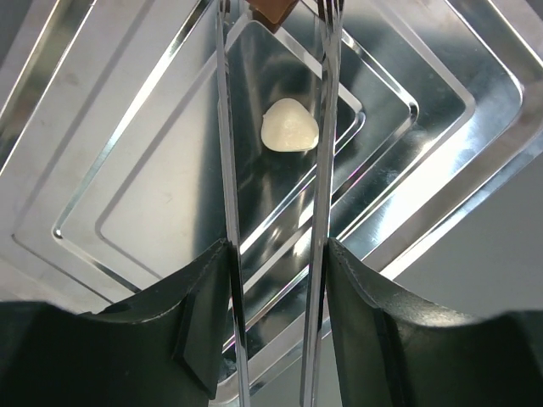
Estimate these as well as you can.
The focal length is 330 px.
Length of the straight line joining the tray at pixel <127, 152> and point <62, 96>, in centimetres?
approximately 4.8 cm

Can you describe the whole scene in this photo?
A shiny silver metal tray with raised rectangular lines lies at an angle on a plain grey surface. A small cream-white rounded piece sits on it, and part of a brown object shows at the top edge. Two long, thin metal prongs on black mounts reach in from the bottom of the view.

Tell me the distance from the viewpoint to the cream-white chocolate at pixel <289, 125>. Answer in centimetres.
approximately 18.7 cm

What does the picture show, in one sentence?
It shows a gripper with two slim metal prongs above a shiny metal tray that has a small cream-white piece on it and a partly visible brown object near the top.

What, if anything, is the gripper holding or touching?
It's unclear; a brown object is between the prong tips, but contact can't be confirmed.

